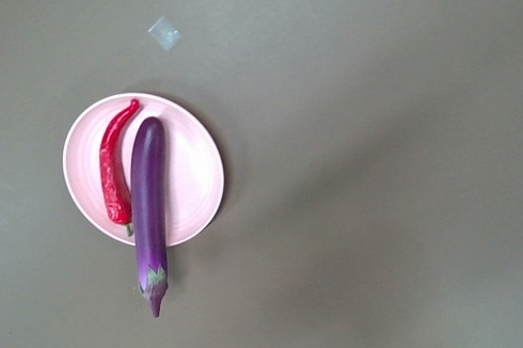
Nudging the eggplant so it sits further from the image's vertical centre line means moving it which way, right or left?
Left
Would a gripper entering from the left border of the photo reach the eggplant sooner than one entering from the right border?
Yes
